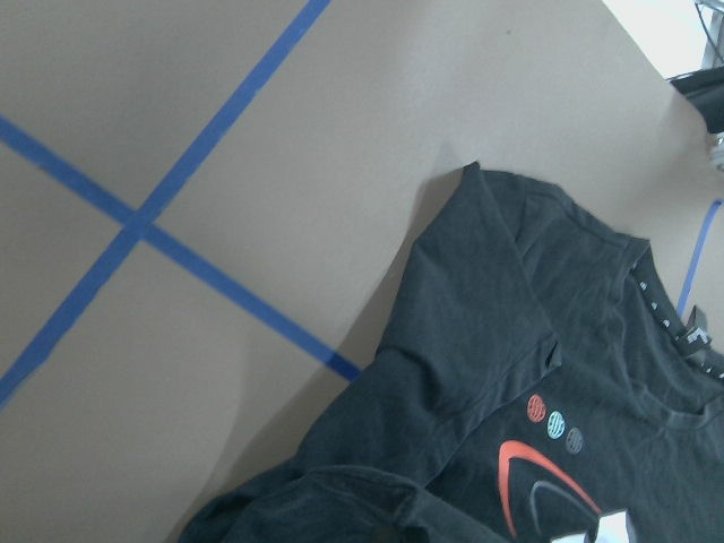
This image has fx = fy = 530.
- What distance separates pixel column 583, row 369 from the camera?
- 0.397 m from the camera.
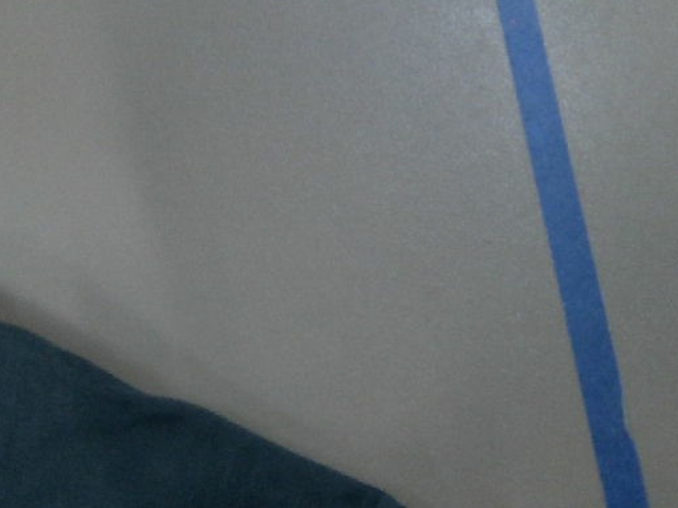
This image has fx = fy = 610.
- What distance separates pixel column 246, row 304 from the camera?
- 0.183 m from the camera.
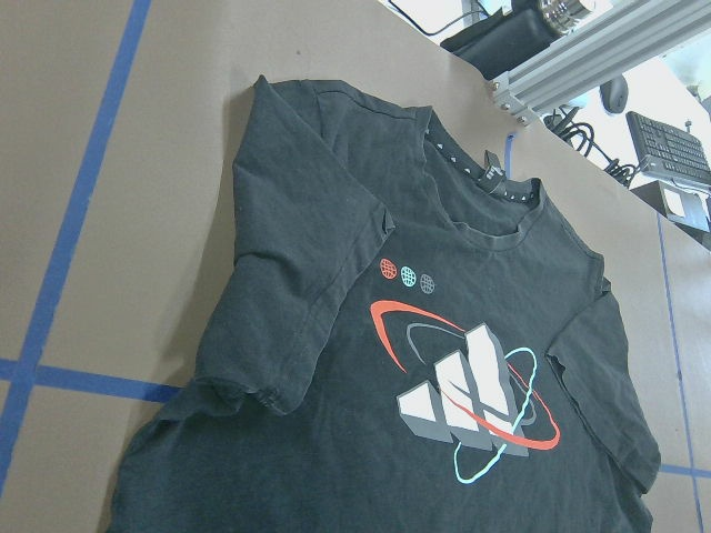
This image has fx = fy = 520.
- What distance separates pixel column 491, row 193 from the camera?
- 0.548 m from the camera.
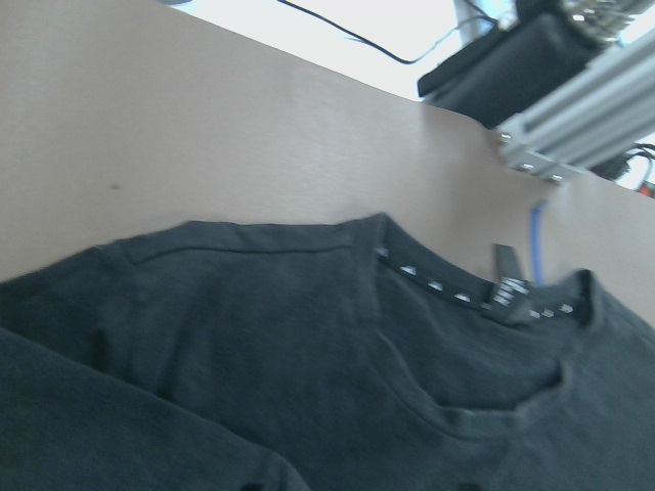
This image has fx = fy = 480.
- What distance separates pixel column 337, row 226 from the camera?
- 0.265 m from the camera.
